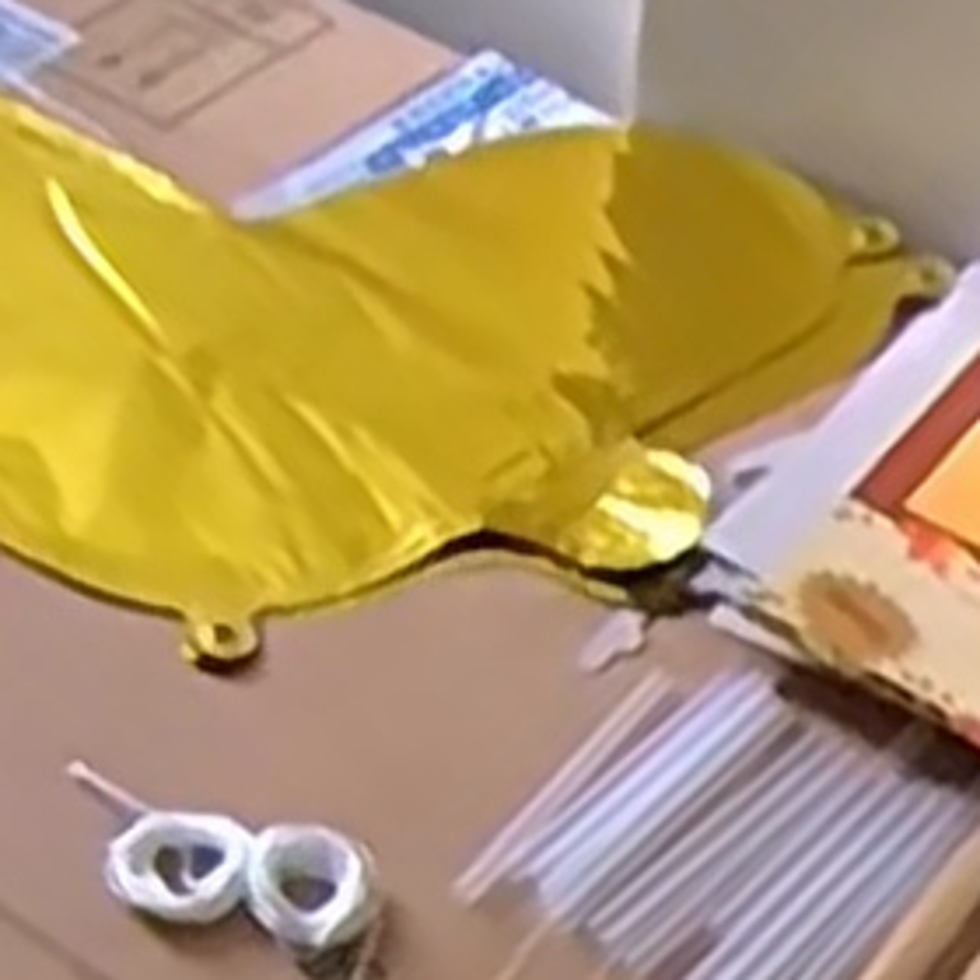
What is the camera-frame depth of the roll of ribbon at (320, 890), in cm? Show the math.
Opposite edges: (244, 890), (380, 890)
Real size across the view ≈ 2.8 cm
Size in pixels = 380 - 244 = 136 px
Focal length ≈ 2600 px
Distance from the camera = focal length · real size / size in pixels = 2600 · 2.8 / 136 = 53.5 cm
